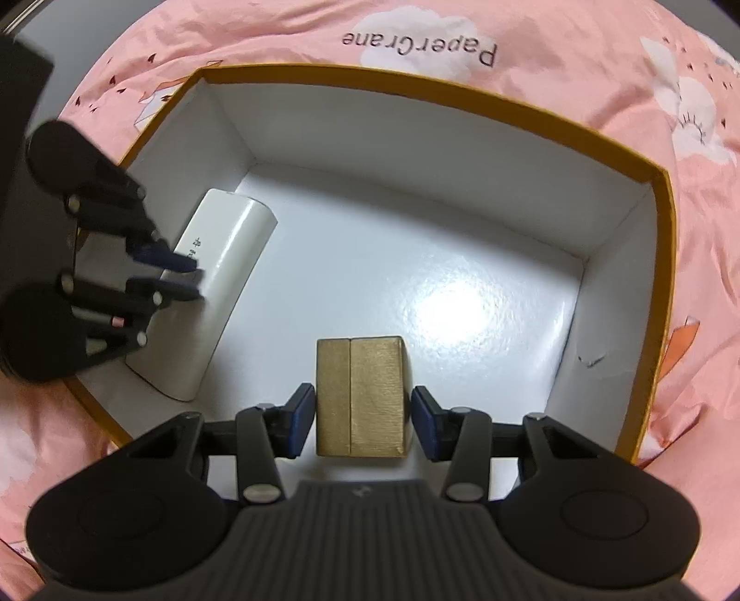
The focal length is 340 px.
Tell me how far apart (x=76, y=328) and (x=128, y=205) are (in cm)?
8.1

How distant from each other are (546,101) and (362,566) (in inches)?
12.82

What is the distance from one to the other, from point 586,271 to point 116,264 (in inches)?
12.59

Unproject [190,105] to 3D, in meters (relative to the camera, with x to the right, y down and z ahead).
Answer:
(-0.120, -0.144, 0.187)

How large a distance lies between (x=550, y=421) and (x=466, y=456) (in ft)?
0.10

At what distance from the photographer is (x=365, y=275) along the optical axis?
0.24 metres

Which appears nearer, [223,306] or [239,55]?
[223,306]

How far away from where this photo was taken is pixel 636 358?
113mm

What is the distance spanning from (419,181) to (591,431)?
0.18 meters

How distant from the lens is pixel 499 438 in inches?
3.40

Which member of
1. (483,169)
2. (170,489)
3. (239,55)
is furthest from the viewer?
(239,55)

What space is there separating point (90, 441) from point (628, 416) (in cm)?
32.4

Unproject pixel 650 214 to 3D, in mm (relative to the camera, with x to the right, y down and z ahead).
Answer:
(141, -49, 122)

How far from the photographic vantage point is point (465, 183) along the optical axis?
0.20 meters

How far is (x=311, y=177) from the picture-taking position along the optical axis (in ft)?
0.86

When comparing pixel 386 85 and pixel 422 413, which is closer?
pixel 422 413

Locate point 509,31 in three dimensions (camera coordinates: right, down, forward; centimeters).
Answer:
(13.6, -26.2, 22.1)

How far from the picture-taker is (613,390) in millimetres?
124

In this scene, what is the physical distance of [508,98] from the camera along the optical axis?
12.8 centimetres

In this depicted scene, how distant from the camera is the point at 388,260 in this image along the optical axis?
0.782ft

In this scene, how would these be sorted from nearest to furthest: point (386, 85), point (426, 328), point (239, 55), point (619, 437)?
point (619, 437) → point (386, 85) → point (426, 328) → point (239, 55)

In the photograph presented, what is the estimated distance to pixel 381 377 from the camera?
14.3 cm

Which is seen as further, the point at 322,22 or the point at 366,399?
the point at 322,22
